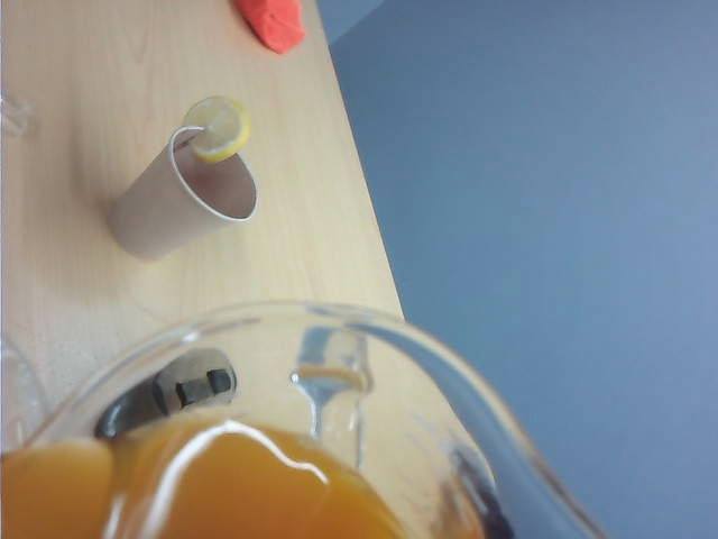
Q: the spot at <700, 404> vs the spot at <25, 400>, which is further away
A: The spot at <700, 404>, I'd say.
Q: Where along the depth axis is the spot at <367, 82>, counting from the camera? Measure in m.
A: I'd say 2.35 meters.
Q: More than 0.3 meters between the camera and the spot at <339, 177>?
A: Yes
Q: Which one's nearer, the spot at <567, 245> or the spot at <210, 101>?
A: The spot at <210, 101> is closer to the camera.
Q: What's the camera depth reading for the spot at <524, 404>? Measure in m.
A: Its depth is about 1.63 meters.
